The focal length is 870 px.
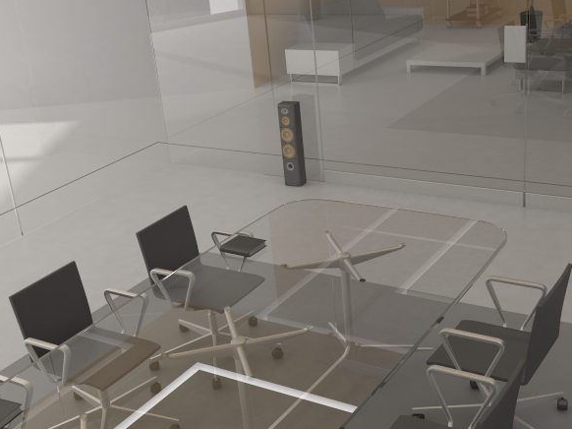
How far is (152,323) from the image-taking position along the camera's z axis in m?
3.79

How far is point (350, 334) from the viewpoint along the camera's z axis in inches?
140

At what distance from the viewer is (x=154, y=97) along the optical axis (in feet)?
26.3

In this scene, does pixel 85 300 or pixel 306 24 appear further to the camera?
pixel 306 24

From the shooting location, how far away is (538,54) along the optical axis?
6041 mm

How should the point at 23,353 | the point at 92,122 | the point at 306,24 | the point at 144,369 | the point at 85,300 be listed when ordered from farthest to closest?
the point at 92,122, the point at 306,24, the point at 23,353, the point at 85,300, the point at 144,369

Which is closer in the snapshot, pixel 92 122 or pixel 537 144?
pixel 537 144

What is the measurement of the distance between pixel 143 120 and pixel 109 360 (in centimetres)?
468

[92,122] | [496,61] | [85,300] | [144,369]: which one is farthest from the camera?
[92,122]

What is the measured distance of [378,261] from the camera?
13.7 feet

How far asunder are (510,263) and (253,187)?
2560mm

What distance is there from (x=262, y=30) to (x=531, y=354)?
171 inches

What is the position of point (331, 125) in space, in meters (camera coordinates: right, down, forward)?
(0.37, -0.72, 7.16)

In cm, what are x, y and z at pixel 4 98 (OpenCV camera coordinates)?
(-214, -88, 660)

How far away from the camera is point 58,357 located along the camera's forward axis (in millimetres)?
3582

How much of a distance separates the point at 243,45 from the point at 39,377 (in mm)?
4468

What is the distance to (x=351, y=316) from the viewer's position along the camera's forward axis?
368 cm

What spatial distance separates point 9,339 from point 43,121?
2.25 meters

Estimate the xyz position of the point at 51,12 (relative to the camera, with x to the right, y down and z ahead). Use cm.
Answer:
(-185, -159, 689)

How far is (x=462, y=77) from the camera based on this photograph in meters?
6.40

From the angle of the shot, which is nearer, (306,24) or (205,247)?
(205,247)

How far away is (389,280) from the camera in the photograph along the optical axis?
13.0 feet

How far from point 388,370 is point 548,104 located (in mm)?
3470
